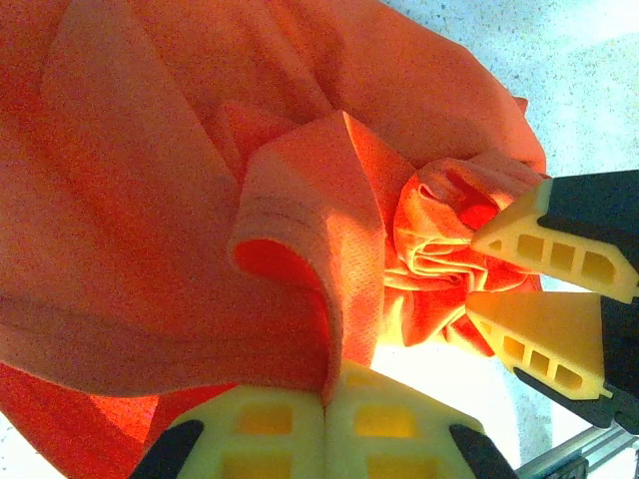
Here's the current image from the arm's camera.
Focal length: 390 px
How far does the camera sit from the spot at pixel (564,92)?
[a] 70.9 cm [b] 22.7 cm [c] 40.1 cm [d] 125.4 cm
c
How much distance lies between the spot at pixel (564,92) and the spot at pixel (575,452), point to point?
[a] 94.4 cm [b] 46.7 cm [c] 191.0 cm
b
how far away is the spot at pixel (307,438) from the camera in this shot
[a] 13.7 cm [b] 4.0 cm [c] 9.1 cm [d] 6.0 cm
d
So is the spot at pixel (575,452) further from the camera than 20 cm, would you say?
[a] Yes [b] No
a
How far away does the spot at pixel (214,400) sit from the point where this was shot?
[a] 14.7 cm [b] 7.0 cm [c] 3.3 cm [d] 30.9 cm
b
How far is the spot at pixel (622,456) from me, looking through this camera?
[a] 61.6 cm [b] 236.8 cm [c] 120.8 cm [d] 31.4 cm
a
